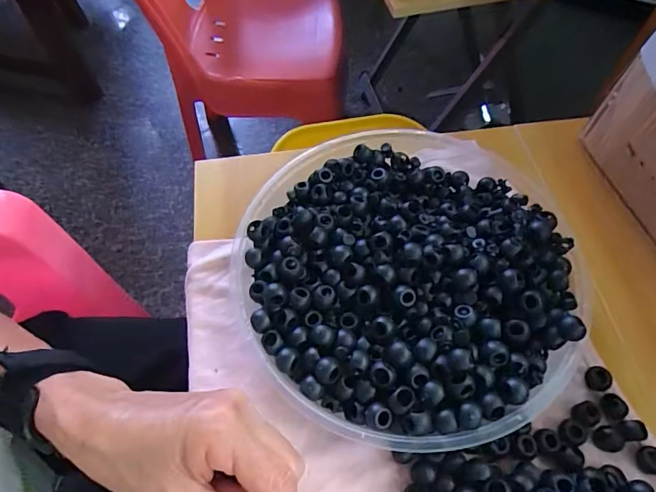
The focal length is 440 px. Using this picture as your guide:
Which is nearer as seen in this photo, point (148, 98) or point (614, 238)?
point (614, 238)

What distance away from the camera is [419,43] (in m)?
1.057

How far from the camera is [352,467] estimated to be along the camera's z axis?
27.0 centimetres

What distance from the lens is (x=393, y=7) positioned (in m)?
0.521

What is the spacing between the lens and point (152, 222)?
38.98 inches

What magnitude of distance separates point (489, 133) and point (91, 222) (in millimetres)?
878

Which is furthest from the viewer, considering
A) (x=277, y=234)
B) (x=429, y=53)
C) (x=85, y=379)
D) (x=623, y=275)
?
(x=429, y=53)

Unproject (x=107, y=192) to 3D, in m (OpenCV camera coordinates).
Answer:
(-0.503, -0.121, 1.030)

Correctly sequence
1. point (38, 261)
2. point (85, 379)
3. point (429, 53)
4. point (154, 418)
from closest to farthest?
point (154, 418) → point (85, 379) → point (38, 261) → point (429, 53)

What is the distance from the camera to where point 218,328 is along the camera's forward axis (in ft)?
1.039

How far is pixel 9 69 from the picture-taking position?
1113 mm

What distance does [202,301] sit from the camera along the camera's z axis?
0.326 m

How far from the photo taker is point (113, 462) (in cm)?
22.4

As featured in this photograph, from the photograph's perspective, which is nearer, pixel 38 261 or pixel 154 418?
pixel 154 418

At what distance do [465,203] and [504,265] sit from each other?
0.067m

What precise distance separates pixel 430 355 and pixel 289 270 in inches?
4.18

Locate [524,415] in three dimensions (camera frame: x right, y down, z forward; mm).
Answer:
(112, 97, 251)

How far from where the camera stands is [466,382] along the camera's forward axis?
0.826 feet

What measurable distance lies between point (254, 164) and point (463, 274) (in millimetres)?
215

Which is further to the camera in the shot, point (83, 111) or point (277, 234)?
point (83, 111)

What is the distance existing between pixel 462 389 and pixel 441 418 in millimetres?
20

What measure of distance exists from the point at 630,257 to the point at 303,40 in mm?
694

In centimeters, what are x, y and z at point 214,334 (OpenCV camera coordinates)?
(-8.0, 6.2, 31.5)
